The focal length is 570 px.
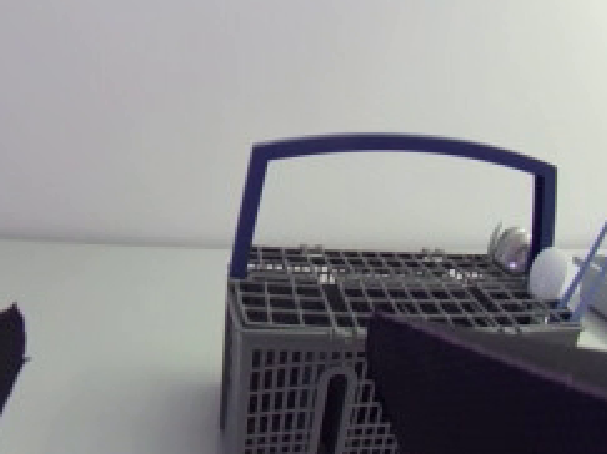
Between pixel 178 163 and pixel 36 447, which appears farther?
pixel 178 163

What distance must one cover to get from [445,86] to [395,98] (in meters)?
0.084

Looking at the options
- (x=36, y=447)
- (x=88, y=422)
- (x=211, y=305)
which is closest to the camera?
(x=36, y=447)

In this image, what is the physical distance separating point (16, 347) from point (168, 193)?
70.5 cm

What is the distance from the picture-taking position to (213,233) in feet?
2.650

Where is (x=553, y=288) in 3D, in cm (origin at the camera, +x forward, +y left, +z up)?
(36.1, -17.2, -4.4)

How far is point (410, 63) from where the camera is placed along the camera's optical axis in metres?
0.797

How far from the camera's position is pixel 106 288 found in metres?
0.618

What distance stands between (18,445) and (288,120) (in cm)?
57.0

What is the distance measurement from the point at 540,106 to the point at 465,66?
15.8 centimetres

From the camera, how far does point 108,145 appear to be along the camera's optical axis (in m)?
0.741

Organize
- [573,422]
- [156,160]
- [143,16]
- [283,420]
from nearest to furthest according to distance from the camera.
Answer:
[573,422] → [283,420] → [143,16] → [156,160]

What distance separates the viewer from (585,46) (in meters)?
0.852

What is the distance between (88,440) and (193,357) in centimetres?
15.0

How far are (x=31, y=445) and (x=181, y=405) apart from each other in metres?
0.121

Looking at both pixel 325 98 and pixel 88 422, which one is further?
pixel 325 98

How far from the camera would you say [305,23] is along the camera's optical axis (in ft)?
2.462

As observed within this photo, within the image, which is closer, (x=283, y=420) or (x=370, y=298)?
(x=283, y=420)

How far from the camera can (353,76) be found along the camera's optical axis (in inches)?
30.92

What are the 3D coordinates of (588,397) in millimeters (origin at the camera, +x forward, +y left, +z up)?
(46, -26, -16)

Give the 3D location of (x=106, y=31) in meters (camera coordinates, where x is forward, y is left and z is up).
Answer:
(0.697, 0.261, 0.265)

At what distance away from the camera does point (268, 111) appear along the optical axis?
0.775 metres

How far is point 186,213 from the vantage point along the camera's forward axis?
0.791 m
